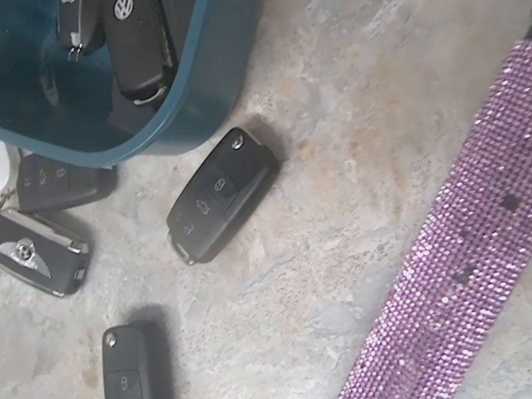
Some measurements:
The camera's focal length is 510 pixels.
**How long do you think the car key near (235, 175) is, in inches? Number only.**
2.7

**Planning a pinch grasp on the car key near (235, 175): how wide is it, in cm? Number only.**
3.5

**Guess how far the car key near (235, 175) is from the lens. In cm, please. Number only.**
24.9

